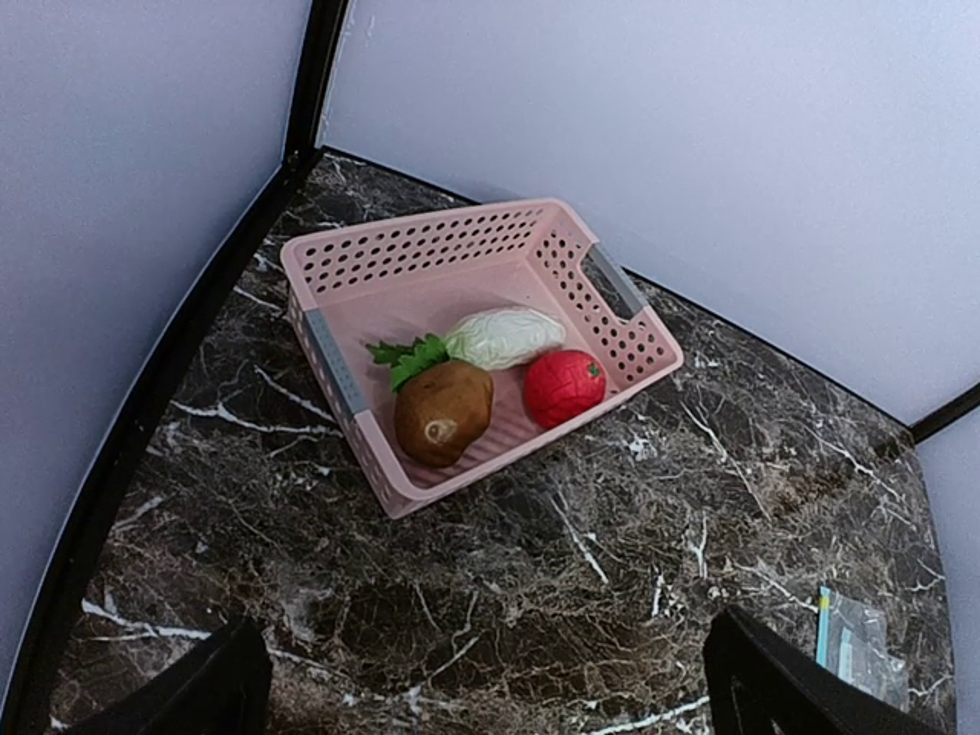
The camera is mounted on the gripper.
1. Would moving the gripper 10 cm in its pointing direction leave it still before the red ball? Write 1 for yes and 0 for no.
1
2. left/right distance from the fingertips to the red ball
Right: 6.7 cm
